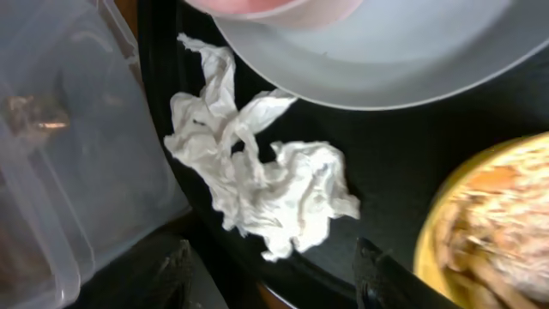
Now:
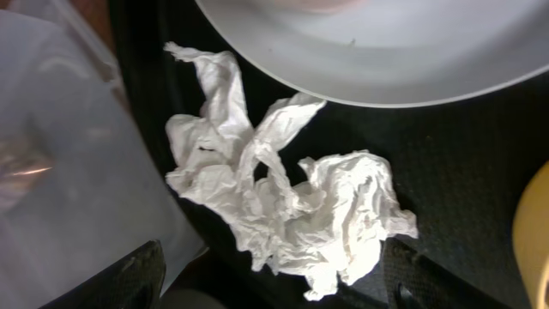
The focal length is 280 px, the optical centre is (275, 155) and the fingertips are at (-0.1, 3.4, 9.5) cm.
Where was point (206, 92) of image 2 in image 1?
[206, 78]
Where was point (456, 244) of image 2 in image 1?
[388, 228]
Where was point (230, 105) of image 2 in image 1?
[221, 89]
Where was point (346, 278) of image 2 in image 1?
[298, 246]
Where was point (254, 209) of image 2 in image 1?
[228, 174]
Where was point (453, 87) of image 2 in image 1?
[399, 97]
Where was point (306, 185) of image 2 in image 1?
[273, 163]
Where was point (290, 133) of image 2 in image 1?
[267, 119]
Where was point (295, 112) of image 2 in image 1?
[272, 103]
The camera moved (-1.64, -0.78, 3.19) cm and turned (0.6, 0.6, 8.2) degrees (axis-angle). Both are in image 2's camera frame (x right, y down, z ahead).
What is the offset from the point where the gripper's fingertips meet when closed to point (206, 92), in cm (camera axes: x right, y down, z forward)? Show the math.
Match in image 1: (206, 78)
Lens distortion: small, but the parallax is too slight for a reliable depth
Depth: about 14.1 cm
Right of the camera = (x - centre x) * depth / focal length = (206 - 275) * 14.1 / 280 = -3.5 cm
Down from the camera = (y - centre y) * depth / focal length = (92 - 155) * 14.1 / 280 = -3.2 cm
Offset = (right, down, depth) - fingertips = (-3.5, -3.2, 14.1) - (-0.1, 3.4, 9.5) = (-3.4, -6.6, 4.6) cm
Between the fingers? no
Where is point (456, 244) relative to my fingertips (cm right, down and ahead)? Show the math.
Match in image 1: (388, 228)
Lens distortion: small
Corrected for the turn = (388, 228) rotated by (-0.6, -0.6, -8.2) degrees = (394, 214)
Shift in x = 394 - 456 = -62 px
Pixels from centre = 394 - 275 = 119 px
Depth = (focal length * move right - pixels from centre * move ahead) / shift = (280 * (-1.64) - 119 * 3.19) / (-62) = (-459.2 - 379.61) / (-62) = -838.81 / (-62) = 13.5 cm
Right of the camera: about 8.9 cm
Down from the camera: about 4.3 cm
Offset = (right, down, depth) - fingertips = (8.9, 4.3, 13.5) - (-0.1, 3.4, 9.5) = (9.0, 0.9, 4.0) cm
Between the fingers? no
